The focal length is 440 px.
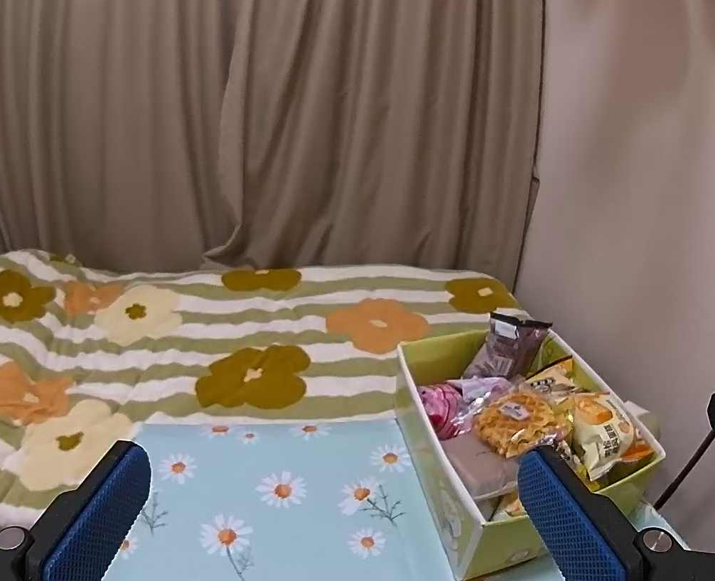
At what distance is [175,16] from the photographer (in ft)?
3.775

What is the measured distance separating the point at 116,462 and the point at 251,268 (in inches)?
60.21

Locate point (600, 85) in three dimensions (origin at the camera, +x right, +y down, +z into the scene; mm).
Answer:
(756, -648, 1101)

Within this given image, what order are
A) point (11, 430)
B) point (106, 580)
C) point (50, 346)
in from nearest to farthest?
1. point (106, 580)
2. point (11, 430)
3. point (50, 346)

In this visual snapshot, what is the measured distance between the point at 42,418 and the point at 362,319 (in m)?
0.917

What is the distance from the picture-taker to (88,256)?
1469 mm

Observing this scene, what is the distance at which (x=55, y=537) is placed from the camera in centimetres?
6.4

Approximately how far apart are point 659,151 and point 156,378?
4.670 ft

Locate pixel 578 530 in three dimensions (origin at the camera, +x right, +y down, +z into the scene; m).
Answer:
(0.053, 0.056, 0.083)

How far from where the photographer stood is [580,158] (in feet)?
4.137

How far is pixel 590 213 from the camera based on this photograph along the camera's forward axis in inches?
48.76

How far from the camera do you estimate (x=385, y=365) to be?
1.108m

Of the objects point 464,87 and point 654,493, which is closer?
point 654,493

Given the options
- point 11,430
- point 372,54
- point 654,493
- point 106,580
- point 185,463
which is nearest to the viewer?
point 106,580

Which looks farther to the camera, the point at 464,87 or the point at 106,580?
the point at 464,87

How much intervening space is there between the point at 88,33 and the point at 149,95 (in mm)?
372

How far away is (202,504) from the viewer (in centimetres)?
47.4

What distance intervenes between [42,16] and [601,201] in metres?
1.989

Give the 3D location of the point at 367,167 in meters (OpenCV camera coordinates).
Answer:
(0.039, -0.440, 1.527)

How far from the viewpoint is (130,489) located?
9.4 centimetres

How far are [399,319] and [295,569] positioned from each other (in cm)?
94.9

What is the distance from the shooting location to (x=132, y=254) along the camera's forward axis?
4.887 ft

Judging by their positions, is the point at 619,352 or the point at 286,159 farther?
the point at 286,159
